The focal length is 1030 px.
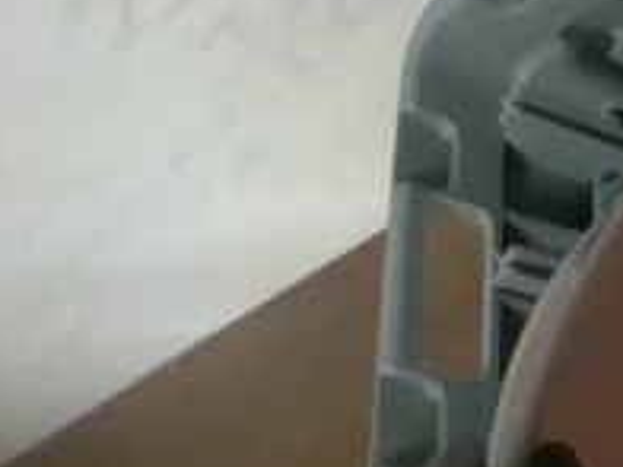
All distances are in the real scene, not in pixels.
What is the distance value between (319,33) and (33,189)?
233mm

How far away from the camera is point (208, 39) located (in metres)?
0.428

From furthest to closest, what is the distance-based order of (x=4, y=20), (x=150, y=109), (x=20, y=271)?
(x=20, y=271) → (x=150, y=109) → (x=4, y=20)

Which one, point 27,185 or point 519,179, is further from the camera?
point 27,185

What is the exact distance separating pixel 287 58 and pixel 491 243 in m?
0.127

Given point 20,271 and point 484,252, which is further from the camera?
point 20,271

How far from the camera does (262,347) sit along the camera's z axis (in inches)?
28.00

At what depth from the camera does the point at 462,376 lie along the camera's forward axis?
0.347m

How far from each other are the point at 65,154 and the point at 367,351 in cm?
18.9

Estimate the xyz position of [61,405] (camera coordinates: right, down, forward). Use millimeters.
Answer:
(-222, 153, 1024)

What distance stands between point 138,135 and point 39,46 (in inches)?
3.12

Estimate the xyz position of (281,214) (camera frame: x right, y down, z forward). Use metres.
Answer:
(-0.014, -0.012, 0.589)

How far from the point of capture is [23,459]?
122.8 cm

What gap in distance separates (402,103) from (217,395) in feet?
1.389

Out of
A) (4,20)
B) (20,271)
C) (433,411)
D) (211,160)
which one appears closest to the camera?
(433,411)

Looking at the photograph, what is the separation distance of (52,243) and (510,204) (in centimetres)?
35.9

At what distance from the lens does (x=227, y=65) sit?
0.445 m

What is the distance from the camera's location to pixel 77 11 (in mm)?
419

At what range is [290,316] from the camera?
68.2cm

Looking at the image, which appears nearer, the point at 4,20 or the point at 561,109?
the point at 561,109

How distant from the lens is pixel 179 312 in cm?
75.7

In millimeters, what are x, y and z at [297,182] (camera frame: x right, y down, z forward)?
(-6, -27, 548)

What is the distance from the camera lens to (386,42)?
416 mm
